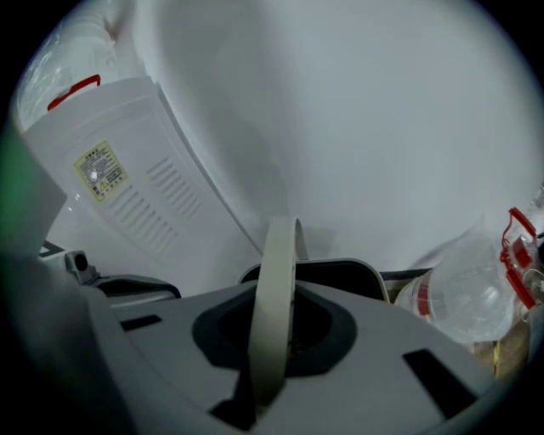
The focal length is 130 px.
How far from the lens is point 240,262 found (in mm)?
383

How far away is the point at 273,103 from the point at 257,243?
0.401 meters

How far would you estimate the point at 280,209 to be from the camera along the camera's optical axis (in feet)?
0.974

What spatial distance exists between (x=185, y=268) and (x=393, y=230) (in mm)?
476

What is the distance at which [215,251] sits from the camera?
0.289 m

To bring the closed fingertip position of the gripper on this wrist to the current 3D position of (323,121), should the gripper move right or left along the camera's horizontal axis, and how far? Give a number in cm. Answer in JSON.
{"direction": "right", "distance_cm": 7.4}

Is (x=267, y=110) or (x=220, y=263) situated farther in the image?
(x=220, y=263)

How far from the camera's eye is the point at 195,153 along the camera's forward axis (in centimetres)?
23.0

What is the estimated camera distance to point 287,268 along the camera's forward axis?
88mm

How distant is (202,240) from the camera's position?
0.843 ft

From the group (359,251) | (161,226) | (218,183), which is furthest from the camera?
(359,251)

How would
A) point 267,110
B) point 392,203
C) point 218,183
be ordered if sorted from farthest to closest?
1. point 218,183
2. point 392,203
3. point 267,110

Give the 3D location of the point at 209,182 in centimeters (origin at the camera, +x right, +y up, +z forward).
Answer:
(-15.1, 7.7, 27.2)

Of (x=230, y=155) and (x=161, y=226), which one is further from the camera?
(x=230, y=155)

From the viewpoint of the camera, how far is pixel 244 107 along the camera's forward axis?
0.157 metres

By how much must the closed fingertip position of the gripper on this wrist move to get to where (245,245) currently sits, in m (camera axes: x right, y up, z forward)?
(-0.091, -0.044, 0.300)

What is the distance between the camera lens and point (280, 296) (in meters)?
0.078

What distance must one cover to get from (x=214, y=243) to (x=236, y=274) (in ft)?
0.454

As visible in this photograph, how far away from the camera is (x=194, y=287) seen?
22.5 cm

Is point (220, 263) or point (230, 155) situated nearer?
point (230, 155)

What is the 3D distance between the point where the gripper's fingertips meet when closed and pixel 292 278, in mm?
30

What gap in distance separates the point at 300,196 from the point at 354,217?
131 mm

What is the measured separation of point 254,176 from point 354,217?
0.752 ft

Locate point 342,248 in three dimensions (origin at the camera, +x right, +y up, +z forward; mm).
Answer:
(201, -99, 354)

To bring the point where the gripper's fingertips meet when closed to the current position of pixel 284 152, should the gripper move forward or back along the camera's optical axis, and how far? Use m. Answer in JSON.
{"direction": "forward", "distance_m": 0.091}

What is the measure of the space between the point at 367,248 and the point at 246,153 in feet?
1.322

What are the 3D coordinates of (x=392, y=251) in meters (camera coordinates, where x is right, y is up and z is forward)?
(0.360, -0.109, 0.306)
